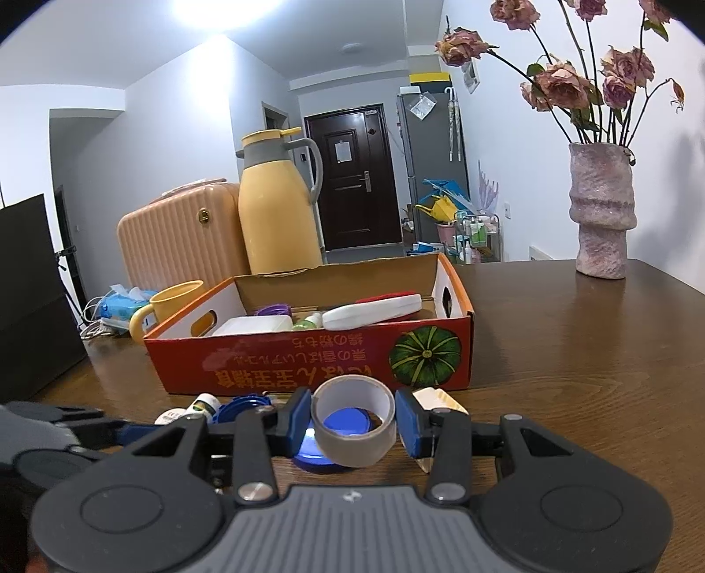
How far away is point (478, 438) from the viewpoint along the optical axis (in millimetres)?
88

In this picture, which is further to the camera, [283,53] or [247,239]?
[283,53]

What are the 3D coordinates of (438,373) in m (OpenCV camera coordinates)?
(0.069, 0.045, 0.261)

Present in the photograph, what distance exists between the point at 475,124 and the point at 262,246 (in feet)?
7.25

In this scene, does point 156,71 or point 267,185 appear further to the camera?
point 156,71

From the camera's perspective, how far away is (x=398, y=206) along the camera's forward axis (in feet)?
14.38

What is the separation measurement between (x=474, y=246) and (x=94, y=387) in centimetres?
200.3

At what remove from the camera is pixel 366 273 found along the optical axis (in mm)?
464

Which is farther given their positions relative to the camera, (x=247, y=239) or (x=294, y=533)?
(x=247, y=239)

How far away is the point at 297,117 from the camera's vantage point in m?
4.03

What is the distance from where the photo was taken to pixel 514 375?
0.27 meters

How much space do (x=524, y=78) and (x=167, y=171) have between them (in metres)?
3.02

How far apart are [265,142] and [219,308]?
0.30 metres

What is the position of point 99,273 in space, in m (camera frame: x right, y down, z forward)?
(-3.182, -0.560, 3.172)

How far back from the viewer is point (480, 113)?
1.79 m

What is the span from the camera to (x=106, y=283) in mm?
3199

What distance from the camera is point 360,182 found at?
4.34 meters

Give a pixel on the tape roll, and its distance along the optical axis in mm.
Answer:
(353, 426), 231 mm
